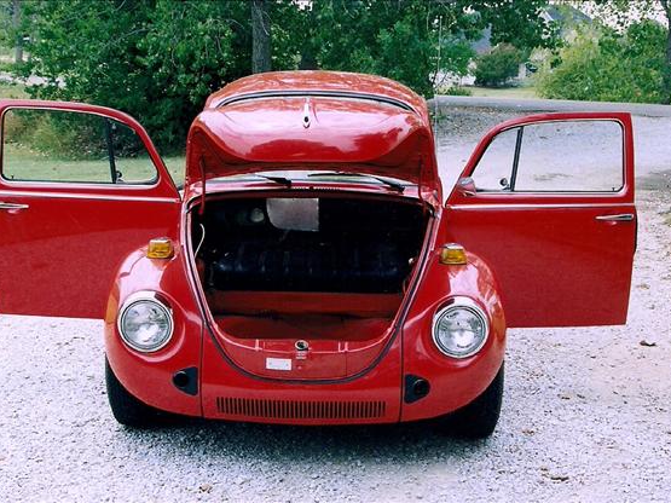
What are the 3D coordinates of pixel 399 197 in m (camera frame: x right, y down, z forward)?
(0.33, -0.27, 4.74)

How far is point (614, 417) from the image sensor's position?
16.2 feet

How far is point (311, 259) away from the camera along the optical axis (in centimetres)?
503

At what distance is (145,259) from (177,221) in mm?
458

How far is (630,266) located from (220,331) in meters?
2.21

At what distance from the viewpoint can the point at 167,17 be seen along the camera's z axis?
16346 millimetres

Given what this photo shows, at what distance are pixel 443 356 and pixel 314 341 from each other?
580mm

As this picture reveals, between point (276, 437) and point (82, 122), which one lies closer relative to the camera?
point (276, 437)

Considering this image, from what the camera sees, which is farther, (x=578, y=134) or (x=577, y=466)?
(x=578, y=134)

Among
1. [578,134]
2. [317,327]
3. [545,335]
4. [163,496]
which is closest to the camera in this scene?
[163,496]

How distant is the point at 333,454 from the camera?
4.42 metres

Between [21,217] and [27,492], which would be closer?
[27,492]

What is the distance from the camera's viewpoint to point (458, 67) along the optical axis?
54.8 feet

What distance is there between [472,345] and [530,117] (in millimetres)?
1325

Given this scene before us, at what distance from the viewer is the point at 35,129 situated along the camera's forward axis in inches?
709

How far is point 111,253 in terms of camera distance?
499 centimetres

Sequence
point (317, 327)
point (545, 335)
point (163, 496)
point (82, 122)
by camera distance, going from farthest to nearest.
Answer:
point (82, 122), point (545, 335), point (317, 327), point (163, 496)

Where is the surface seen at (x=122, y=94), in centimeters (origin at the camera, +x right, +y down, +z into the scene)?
(-421, -310, 1842)

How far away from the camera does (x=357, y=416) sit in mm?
4101

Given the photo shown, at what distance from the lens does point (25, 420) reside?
4.79 meters

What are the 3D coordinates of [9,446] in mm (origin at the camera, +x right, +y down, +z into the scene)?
(-1563, 935, 4458)

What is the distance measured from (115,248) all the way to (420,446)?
192 cm

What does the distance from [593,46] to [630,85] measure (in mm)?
3254
